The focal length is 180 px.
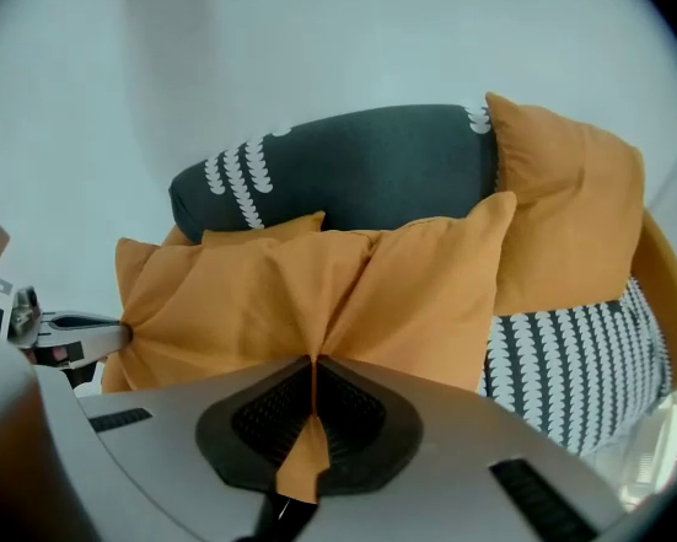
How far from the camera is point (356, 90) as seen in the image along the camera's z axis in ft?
0.874

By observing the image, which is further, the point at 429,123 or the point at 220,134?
the point at 220,134

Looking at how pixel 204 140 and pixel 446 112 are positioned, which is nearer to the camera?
pixel 446 112

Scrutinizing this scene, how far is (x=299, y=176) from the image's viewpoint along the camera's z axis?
1.181ft

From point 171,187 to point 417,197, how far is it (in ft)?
2.154

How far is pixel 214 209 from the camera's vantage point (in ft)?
1.381

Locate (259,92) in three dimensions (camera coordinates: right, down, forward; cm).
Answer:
(-15.3, -36.4, 26.4)

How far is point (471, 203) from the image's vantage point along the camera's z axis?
357 mm

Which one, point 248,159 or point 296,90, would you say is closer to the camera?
point 296,90

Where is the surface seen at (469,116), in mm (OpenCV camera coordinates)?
(252, -281, 244)

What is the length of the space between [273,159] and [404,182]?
0.917ft

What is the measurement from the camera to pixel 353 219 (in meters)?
0.424

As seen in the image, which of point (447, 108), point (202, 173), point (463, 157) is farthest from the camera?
point (202, 173)

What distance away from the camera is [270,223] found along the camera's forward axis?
0.442m

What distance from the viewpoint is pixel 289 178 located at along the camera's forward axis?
36.4 cm

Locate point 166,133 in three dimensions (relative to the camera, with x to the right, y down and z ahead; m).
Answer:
(-0.453, -0.367, 0.297)

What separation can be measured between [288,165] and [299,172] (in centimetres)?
2.8

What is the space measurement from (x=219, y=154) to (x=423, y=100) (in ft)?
1.506

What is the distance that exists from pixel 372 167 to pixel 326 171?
95mm

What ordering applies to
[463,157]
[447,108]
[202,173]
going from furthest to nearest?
1. [202,173]
2. [463,157]
3. [447,108]

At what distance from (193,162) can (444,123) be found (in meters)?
0.605

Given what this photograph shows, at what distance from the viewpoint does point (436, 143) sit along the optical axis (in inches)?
11.32

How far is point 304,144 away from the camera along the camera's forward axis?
316 mm
